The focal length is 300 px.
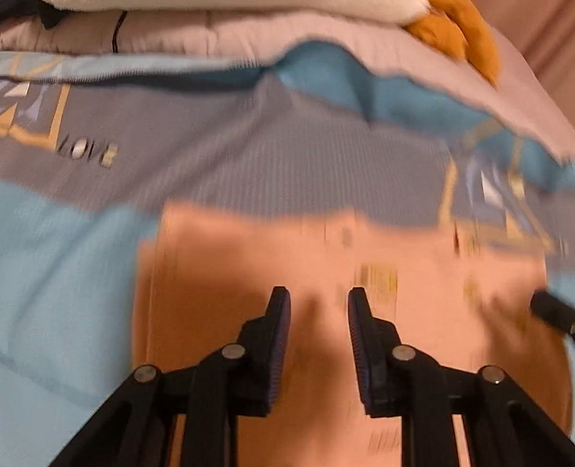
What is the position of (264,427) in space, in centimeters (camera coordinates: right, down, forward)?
(-1.6, 10.6, 13.5)

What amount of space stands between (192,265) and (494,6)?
1293 mm

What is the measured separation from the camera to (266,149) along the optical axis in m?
0.234

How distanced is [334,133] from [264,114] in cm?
7.5

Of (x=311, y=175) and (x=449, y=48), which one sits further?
(x=449, y=48)

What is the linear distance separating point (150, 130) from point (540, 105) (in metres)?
0.818

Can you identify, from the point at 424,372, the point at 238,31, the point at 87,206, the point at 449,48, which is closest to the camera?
the point at 424,372

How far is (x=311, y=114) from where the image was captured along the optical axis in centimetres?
27.1

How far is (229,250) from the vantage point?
0.598 feet

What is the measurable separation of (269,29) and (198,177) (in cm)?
17.9

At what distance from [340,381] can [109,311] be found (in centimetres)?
14.2

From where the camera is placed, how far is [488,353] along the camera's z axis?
188mm

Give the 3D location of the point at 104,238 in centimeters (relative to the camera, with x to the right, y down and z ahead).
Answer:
(-12.0, 0.4, 16.5)

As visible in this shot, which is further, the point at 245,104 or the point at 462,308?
the point at 245,104

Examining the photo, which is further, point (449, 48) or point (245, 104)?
point (449, 48)

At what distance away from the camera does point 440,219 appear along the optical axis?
257mm

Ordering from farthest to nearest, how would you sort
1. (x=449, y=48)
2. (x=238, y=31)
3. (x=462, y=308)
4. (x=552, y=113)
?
(x=552, y=113)
(x=449, y=48)
(x=238, y=31)
(x=462, y=308)

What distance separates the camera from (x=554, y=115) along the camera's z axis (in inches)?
19.82

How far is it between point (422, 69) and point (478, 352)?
292 mm

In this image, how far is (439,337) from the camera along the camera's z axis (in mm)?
190

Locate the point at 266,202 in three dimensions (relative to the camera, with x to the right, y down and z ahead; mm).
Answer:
(-16, -23, 215)

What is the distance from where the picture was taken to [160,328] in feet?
0.483

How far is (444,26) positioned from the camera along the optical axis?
1.172 feet
